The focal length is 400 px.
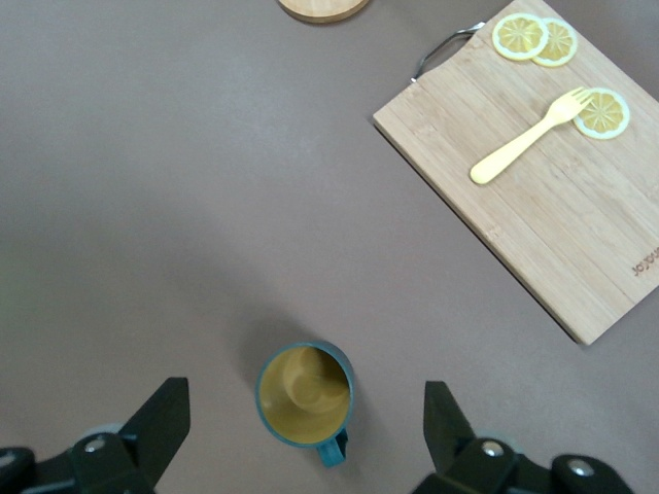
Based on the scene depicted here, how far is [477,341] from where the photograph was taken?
412mm

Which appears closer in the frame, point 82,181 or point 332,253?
point 332,253

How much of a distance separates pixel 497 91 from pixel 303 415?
40.3 centimetres

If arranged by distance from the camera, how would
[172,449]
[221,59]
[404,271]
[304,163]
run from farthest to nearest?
[221,59]
[304,163]
[404,271]
[172,449]

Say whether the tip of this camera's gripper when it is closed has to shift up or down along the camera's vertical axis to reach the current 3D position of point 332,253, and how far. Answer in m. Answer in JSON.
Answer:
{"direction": "up", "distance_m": 0.060}

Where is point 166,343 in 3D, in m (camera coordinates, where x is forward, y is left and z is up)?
(0.438, 0.183, -0.101)

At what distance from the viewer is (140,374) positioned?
435 millimetres

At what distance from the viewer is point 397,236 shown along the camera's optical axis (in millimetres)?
438

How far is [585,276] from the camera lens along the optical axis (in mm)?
402

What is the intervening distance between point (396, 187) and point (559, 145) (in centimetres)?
17.8

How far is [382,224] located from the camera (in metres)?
0.442

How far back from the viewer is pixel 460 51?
453 mm

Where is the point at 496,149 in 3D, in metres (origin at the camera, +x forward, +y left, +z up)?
(0.431, -0.178, 0.110)

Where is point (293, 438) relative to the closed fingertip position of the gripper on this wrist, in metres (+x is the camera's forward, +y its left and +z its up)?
(0.161, 0.021, -0.091)

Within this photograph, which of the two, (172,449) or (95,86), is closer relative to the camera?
(172,449)

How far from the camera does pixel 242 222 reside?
0.455m

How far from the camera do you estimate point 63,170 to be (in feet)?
1.596

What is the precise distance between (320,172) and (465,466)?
0.391 m

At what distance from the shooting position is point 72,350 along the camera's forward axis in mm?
446

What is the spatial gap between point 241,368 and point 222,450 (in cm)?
8.4

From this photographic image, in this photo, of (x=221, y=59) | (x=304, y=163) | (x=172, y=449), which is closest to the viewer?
(x=172, y=449)

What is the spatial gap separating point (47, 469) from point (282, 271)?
341 mm

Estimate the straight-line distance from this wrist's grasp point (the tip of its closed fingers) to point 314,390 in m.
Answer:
0.262

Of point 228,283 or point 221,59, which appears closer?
point 228,283

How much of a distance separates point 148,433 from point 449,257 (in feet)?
1.190

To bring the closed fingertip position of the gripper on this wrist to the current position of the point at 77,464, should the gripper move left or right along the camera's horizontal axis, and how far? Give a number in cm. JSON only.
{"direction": "left", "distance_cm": 5.3}

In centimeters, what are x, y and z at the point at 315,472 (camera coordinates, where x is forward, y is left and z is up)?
(40.4, 1.7, -22.6)
